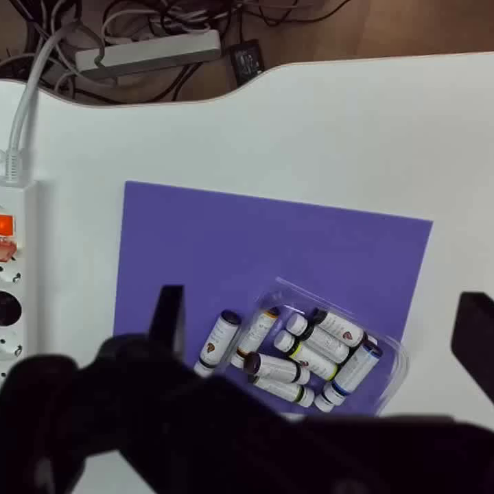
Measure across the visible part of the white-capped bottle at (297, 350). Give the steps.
True span ≈ 7.9 cm
Endpoints: (276, 336), (334, 375)
Span in the image = √((334 - 276)² + (375 - 336)²) = 70 px
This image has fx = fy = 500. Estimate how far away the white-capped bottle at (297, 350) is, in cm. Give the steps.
Depth = focal length · true span / span in the image = 500 · 7.9 / 70 = 56.4 cm
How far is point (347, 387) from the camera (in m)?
0.557
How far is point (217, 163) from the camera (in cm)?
50.5
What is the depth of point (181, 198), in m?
0.514
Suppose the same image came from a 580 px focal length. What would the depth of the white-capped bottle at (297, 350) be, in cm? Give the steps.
Depth = focal length · true span / span in the image = 580 · 7.9 / 70 = 65.5 cm
